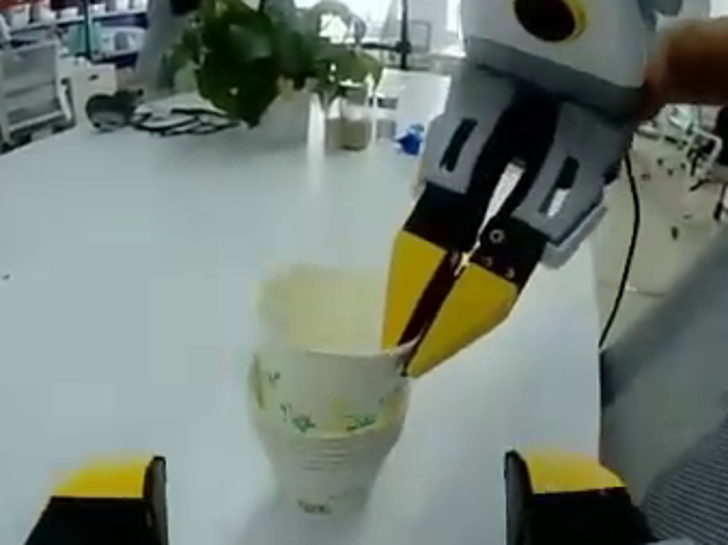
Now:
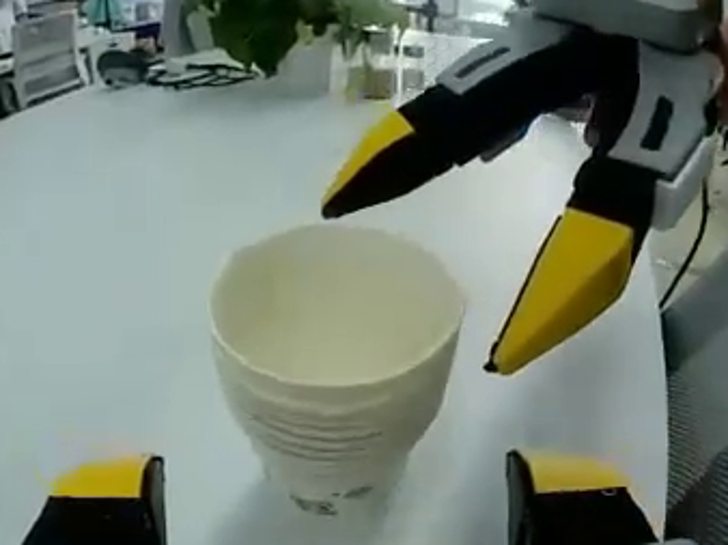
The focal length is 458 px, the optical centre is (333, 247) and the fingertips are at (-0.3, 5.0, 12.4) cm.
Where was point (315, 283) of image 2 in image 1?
[322, 314]
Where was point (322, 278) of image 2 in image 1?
[326, 310]
